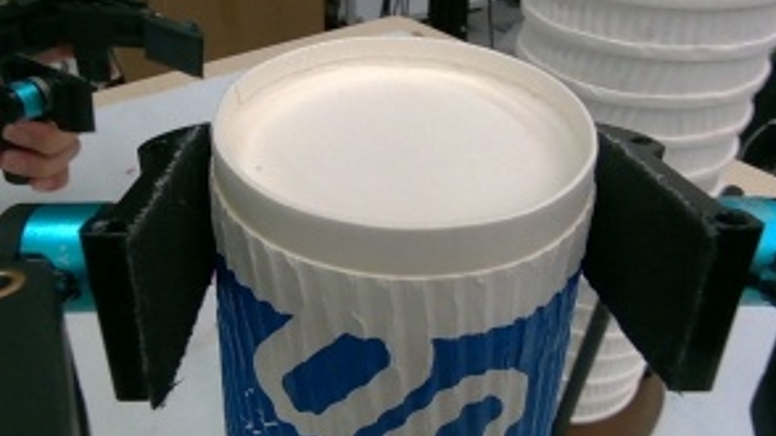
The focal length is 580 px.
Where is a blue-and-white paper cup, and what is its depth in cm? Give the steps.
Pixel: (405, 146)
Edge pixels: (219, 271), (577, 277)
Apparent size = sqrt((577 - 219)^2 + (277 - 271)^2) = 358 px
Real size: about 5.3 cm
Depth = focal length * real size / apparent size = 580 * 5.3 / 358 = 8.6 cm
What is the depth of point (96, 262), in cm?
7.0
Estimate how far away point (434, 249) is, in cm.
6.9
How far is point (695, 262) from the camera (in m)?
0.072
